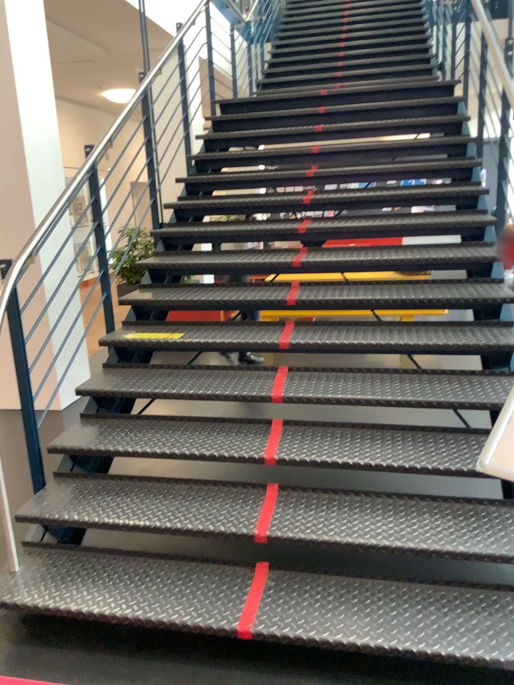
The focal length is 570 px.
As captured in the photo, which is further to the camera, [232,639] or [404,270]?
[404,270]

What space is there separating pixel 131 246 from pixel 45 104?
146 centimetres

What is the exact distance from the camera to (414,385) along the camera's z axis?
8.43 feet

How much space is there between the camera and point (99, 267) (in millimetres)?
3238

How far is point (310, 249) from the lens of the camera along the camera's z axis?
11.3 feet

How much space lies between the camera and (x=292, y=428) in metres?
2.56

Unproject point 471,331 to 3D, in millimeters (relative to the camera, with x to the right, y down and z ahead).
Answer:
(1078, -16, 2840)

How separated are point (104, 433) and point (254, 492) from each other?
768mm

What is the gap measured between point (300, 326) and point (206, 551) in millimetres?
1257

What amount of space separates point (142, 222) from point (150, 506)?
83.0 inches

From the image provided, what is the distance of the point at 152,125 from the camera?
3.81m

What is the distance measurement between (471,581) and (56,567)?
1.59 meters

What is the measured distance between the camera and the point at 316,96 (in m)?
4.82

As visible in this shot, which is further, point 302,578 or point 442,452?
point 442,452

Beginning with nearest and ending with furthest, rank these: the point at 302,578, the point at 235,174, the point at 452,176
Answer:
the point at 302,578, the point at 452,176, the point at 235,174

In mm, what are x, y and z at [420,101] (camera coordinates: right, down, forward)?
(1299, -1844, 4484)

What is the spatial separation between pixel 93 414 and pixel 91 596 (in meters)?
1.02

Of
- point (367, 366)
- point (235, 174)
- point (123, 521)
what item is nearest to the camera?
point (123, 521)

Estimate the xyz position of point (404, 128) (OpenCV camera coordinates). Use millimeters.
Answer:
(1136, -1582, 4344)

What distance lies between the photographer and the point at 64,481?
2547 millimetres

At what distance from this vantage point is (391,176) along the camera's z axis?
3982 millimetres

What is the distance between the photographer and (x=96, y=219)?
310cm
